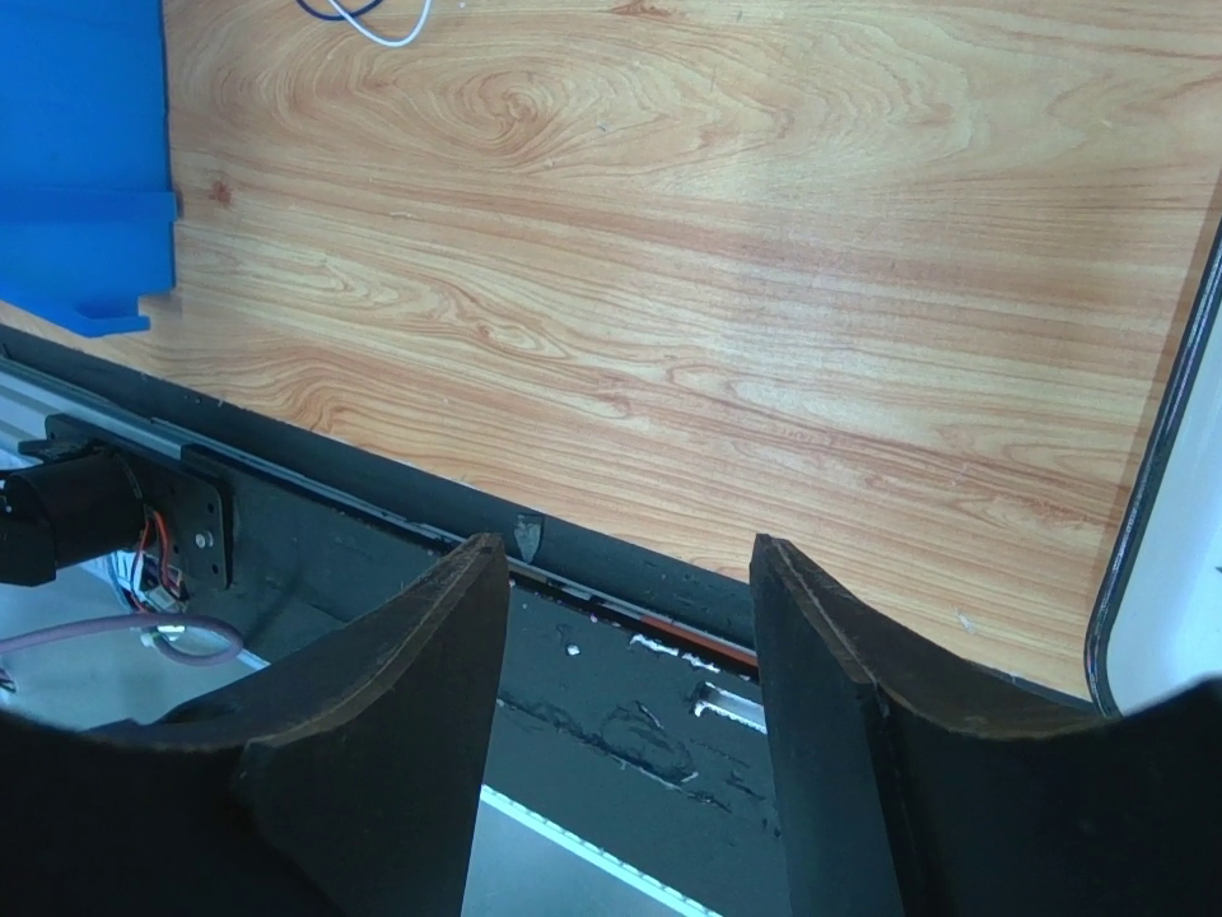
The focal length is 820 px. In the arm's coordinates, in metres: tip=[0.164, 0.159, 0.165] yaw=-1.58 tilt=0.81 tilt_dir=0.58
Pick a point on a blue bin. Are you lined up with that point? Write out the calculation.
Blue bin: at (31, 135)
Spot straight below the gripper: (862, 411)
Offset right in the picture ≈ -0.373 m
Offset up in the picture ≈ 0.112 m
Picture right, in the arm's axes = (cos(yaw), sin(yaw)) = (cos(-1.58), sin(-1.58)) = (-0.009, -1.000)
Picture up, in the arm's axes = (-sin(yaw), cos(yaw)) = (1.000, -0.009)
Move = offset right · picture right + offset up · picture up = -0.373 · (-0.009, -1.000) + 0.112 · (1.000, -0.009) = (0.115, 0.372) m
Goal = tip + move = (0.164, 0.159) + (0.115, 0.372) = (0.279, 0.531) m
Length of the move = √(0.115² + 0.372²) = 0.389 m
Lined up (within 0.02 m)? 0.389 ≥ 0.02, so no
